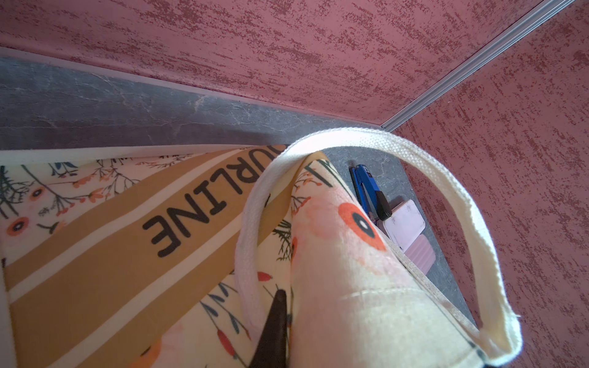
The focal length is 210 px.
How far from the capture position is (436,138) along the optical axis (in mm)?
722

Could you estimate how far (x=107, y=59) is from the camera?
1.075ft

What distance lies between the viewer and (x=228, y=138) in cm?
39.3

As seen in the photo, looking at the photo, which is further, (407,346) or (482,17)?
(482,17)

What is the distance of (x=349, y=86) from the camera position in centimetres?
55.6

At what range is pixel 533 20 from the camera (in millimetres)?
521

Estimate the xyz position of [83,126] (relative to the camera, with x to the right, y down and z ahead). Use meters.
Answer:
(-0.278, -0.070, 0.274)

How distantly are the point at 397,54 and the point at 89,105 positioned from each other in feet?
2.005

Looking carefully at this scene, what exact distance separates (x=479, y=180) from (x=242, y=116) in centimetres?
72.4

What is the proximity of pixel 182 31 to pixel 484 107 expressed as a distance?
808 mm

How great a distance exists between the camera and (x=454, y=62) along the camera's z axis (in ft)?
2.000

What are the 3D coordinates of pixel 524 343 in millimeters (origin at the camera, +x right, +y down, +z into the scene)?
(650, 421, 576)

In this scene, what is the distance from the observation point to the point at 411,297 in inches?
3.04

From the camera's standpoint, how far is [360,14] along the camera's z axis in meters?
0.381

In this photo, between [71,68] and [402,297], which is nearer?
[402,297]

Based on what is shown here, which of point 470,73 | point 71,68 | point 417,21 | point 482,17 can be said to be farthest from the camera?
point 470,73

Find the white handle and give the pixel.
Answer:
(421,158)

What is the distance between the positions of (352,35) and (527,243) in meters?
0.698
